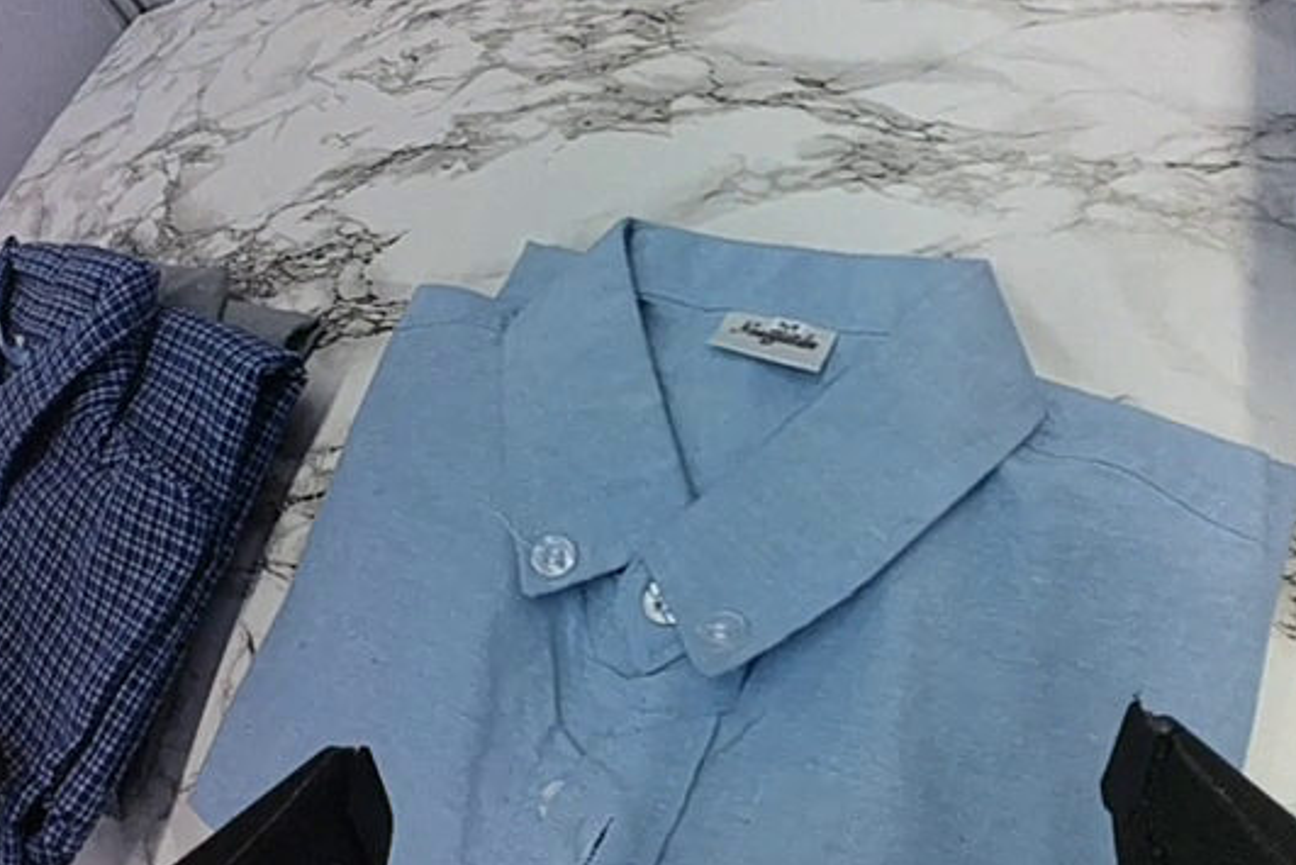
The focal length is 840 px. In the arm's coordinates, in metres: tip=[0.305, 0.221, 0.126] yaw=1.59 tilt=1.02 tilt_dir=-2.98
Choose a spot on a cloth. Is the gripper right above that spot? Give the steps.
Cloth: pixel (734, 663)
Going straight down, the gripper lands at: (817, 817)
Gap right in the image ≈ -0.015 m
Gap up in the image ≈ 0.033 m
Image right, in the arm's axes = (cos(yaw), sin(yaw)) = (cos(1.59), sin(1.59)) = (-0.019, 1.000)
Image up, in the arm's axes = (-sin(yaw), cos(yaw)) = (-1.000, -0.019)
Move = gap right × image right + gap up × image up = -0.015 × (-0.019, 1.000) + 0.033 × (-1.000, -0.019) = (-0.033, -0.016) m
New position = tip + move = (0.305, 0.221) + (-0.033, -0.016) = (0.272, 0.205) m
Distance to move = √((-0.033)² + (-0.016)²) = 0.037 m
Lined up (within 0.02 m)? 0.037 ≥ 0.02, so no
